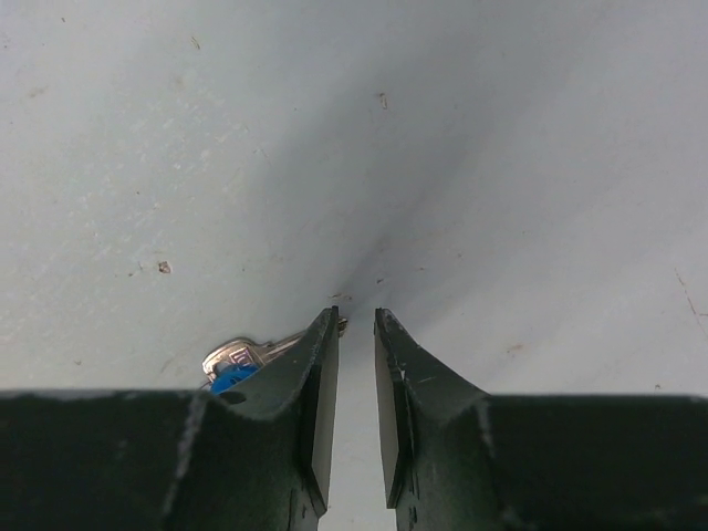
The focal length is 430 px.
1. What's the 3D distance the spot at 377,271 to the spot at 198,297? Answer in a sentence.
I'd say 6.2 centimetres.
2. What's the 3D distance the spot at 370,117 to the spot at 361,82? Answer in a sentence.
I'd say 1.1 centimetres.
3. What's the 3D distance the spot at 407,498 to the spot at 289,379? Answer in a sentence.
I'd say 3.1 centimetres.
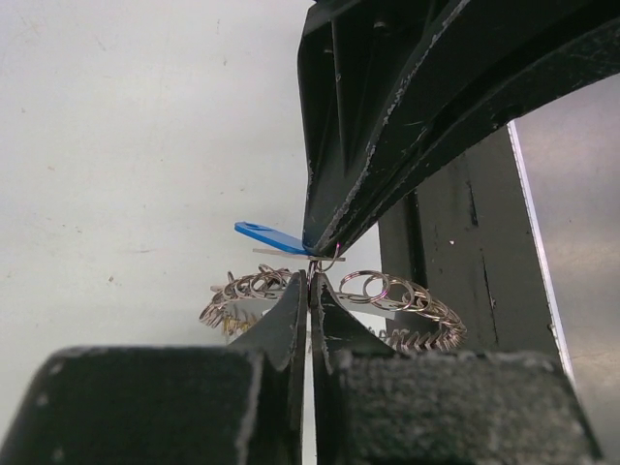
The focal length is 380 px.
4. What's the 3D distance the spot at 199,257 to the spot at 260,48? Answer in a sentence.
I'd say 26.4 centimetres.
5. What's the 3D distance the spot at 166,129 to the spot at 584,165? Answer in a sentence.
I'd say 46.5 centimetres.
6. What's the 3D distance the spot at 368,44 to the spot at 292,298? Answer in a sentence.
I'd say 8.0 centimetres.
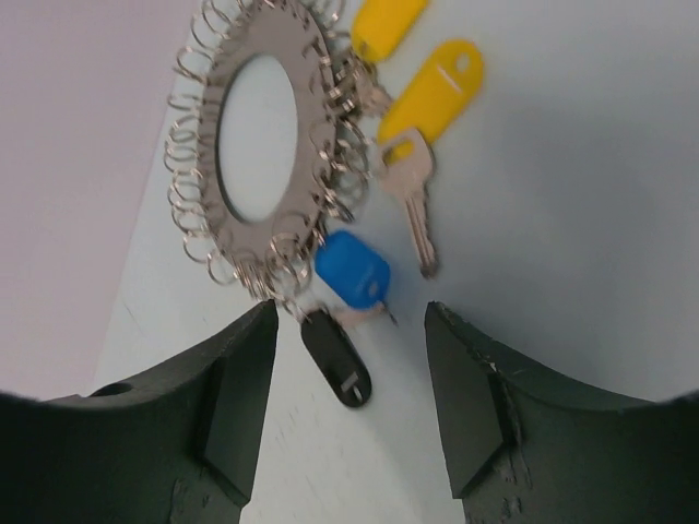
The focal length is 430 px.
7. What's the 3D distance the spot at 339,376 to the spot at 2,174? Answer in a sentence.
I'd say 25.9 centimetres.
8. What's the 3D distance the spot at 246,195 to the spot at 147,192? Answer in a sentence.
I'd say 14.0 centimetres.
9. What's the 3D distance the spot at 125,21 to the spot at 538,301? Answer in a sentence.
I'd say 27.0 centimetres.
